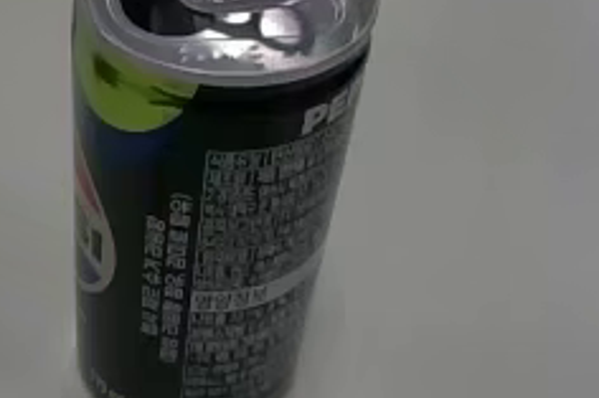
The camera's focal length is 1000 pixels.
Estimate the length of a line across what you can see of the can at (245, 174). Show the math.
Physical size ≈ 4.8 cm
Edge pixels: (75, 162), (338, 182)
Apparent size = sqrt((338 - 75)^2 + (182 - 162)^2) = 264 px
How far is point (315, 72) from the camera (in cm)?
15.8
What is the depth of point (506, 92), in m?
0.325
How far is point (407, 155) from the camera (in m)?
0.299
